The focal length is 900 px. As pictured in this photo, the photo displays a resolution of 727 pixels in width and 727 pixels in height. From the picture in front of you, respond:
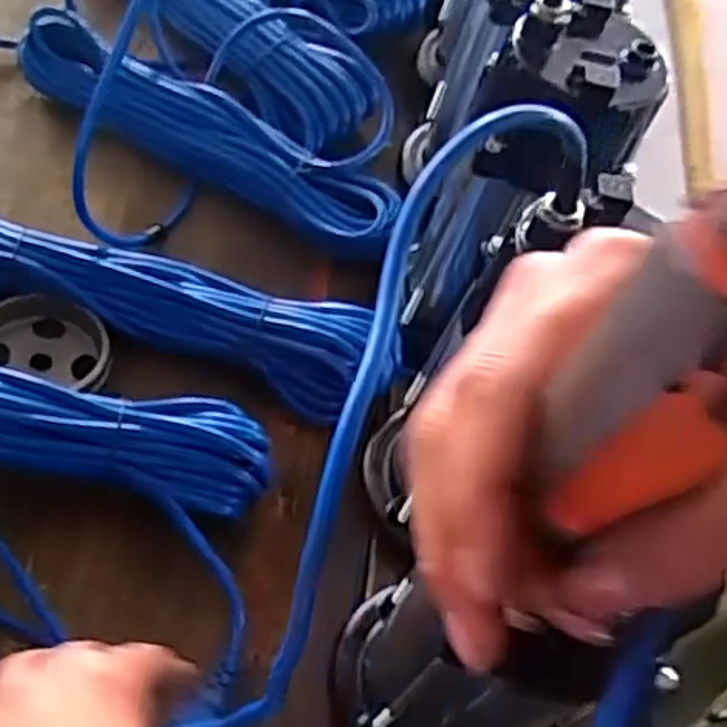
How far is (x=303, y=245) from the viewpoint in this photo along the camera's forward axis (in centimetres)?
71.9

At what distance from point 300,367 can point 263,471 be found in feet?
0.315

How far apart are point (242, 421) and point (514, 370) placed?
35.9 cm

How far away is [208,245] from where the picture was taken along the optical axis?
27.39 inches

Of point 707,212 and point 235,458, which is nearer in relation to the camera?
point 707,212

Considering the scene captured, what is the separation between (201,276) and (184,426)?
13.8 centimetres

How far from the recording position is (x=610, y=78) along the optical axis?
0.482 metres

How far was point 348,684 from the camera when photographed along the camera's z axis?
1.617ft

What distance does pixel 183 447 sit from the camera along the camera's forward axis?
0.514 metres

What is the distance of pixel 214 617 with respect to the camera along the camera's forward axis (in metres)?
0.491

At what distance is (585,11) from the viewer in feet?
1.710

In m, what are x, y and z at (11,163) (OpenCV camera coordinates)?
(-0.283, -0.161, 0.708)

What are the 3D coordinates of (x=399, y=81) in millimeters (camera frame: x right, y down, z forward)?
(31, -269, 909)

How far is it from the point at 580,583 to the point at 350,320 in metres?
0.408

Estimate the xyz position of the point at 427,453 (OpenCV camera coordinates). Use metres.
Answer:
(0.014, 0.020, 0.197)

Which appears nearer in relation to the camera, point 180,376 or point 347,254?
point 180,376

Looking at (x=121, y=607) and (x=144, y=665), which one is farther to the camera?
(x=121, y=607)

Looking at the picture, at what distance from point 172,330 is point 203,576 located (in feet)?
0.589

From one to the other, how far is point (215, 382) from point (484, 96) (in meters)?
0.246

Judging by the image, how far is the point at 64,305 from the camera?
0.594 m

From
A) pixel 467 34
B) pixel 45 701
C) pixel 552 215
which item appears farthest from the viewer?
pixel 467 34

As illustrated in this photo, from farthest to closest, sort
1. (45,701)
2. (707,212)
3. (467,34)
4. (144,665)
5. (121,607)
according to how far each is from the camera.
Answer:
(467,34)
(121,607)
(144,665)
(45,701)
(707,212)

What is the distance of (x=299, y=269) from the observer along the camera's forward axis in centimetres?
71.4
